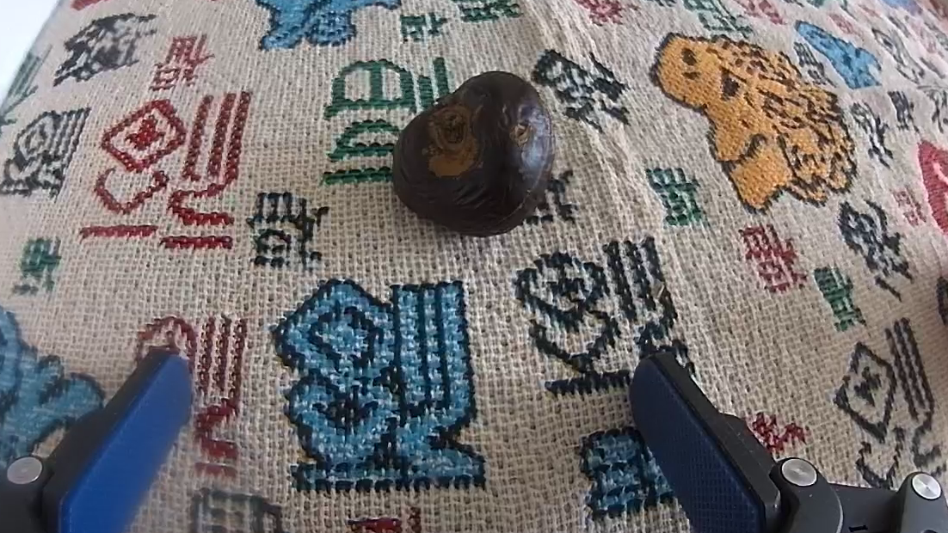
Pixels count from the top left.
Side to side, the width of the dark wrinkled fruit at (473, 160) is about 4.0 cm.
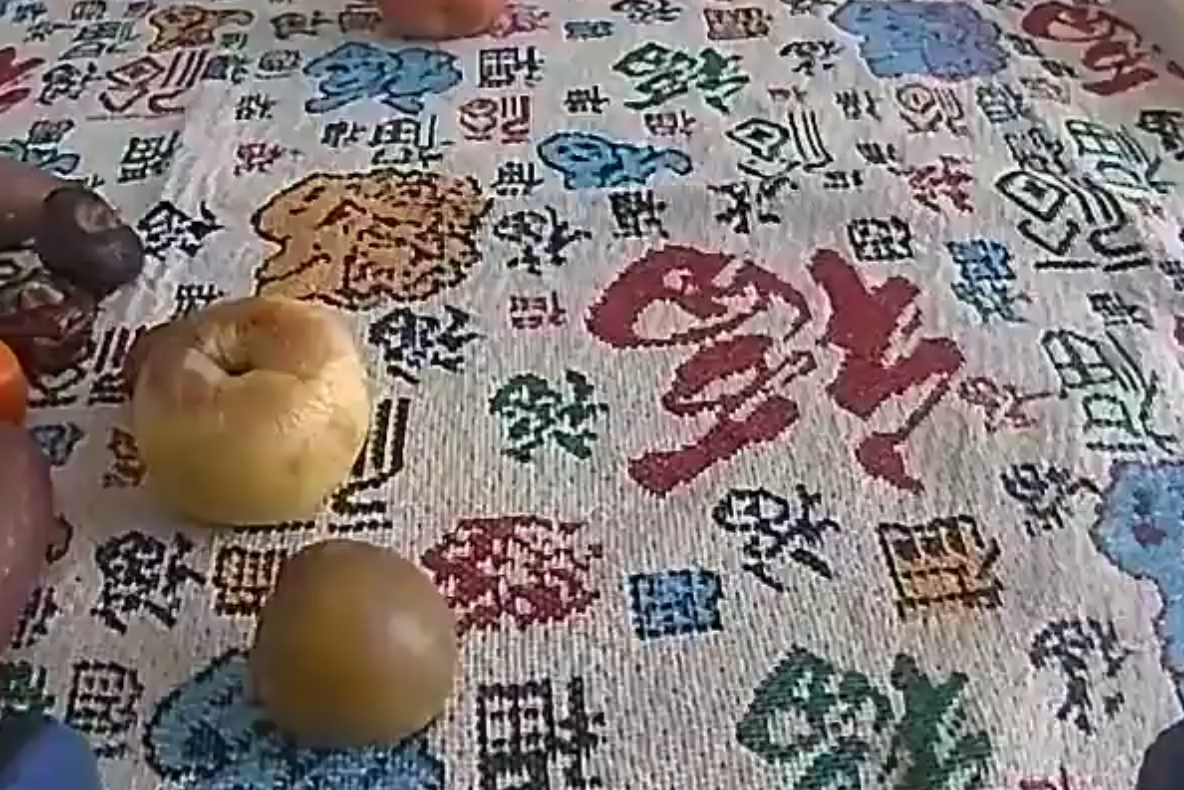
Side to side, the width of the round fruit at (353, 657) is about 4.6 cm.
